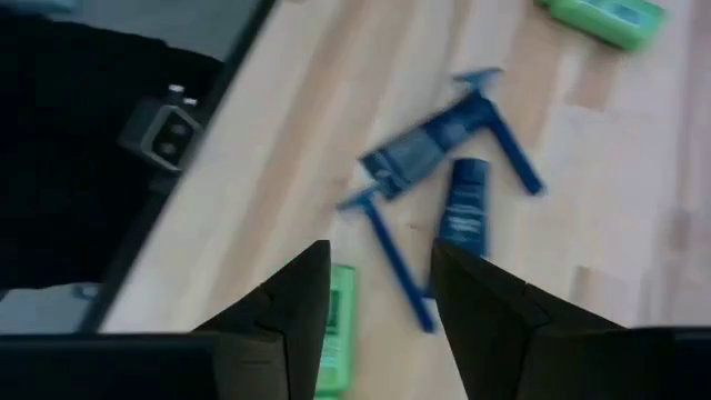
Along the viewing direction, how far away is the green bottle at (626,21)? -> Approximately 28.5 centimeters.
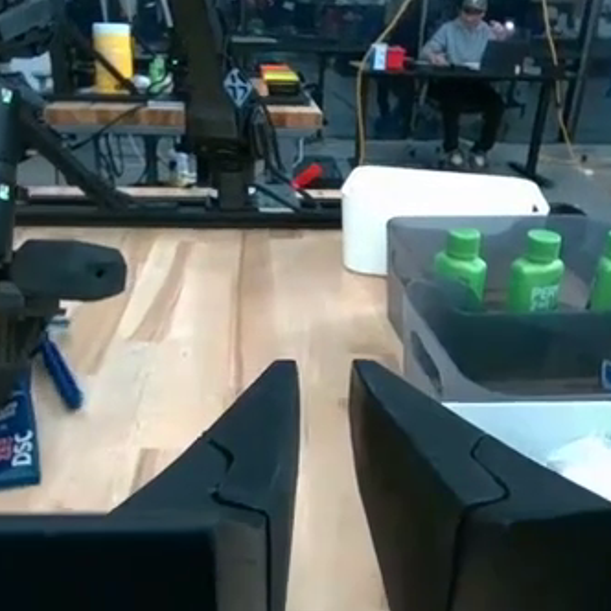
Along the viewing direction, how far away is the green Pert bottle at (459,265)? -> Approximately 42.0 centimeters.
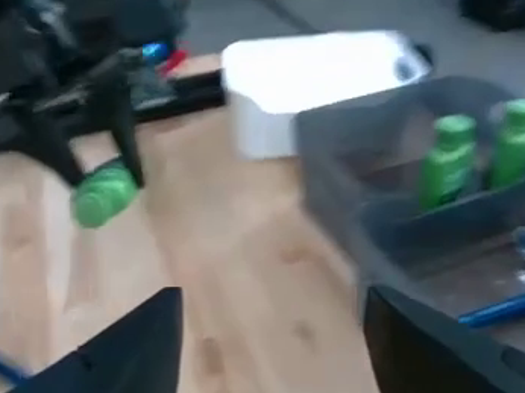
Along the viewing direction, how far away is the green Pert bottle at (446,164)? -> Approximately 36.3 centimeters.
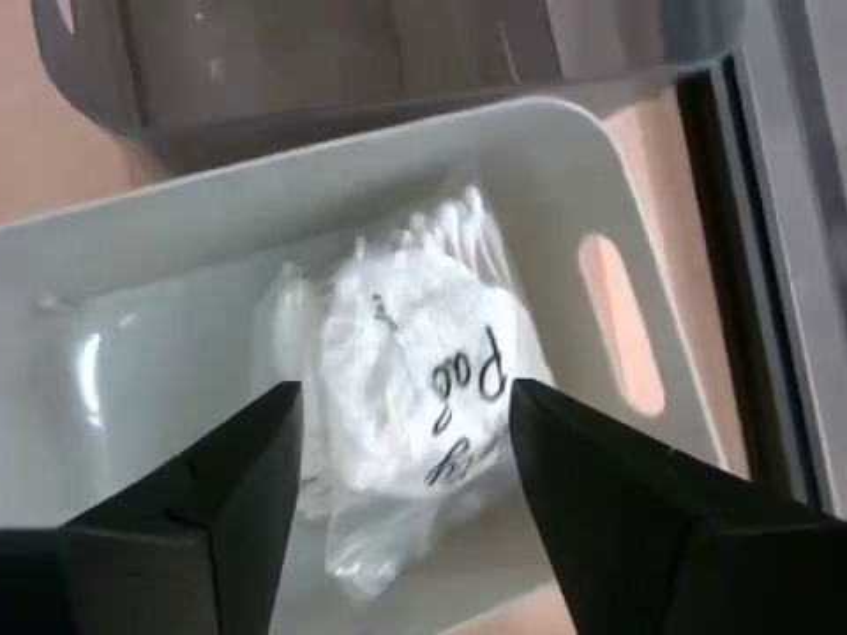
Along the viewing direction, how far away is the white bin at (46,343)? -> Approximately 20.0 centimeters.
